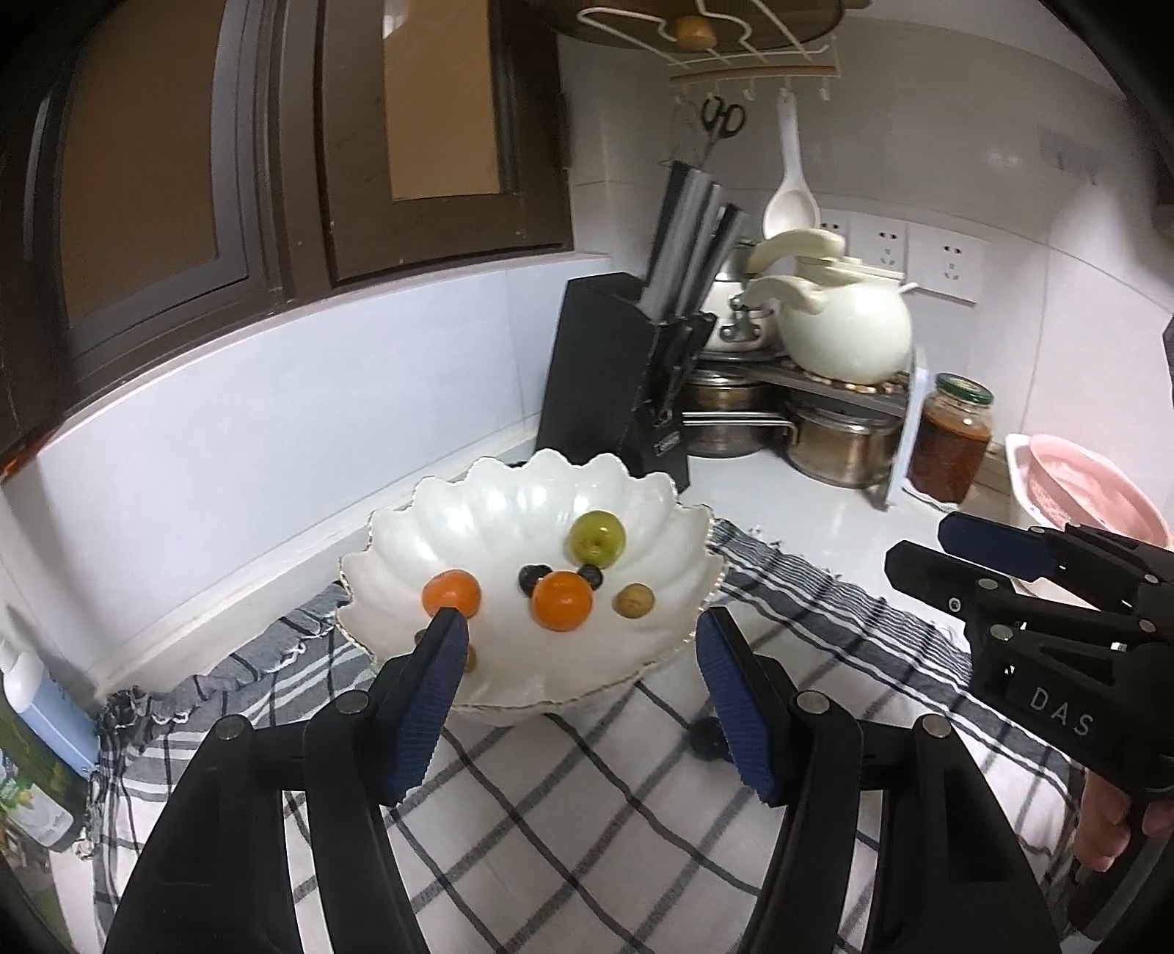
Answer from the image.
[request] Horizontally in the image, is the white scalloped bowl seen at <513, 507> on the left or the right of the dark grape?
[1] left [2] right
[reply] [1]
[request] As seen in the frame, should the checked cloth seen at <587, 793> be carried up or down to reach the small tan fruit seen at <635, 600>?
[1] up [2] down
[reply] [1]
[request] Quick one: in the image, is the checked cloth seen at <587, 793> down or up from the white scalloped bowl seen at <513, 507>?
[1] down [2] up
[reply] [1]
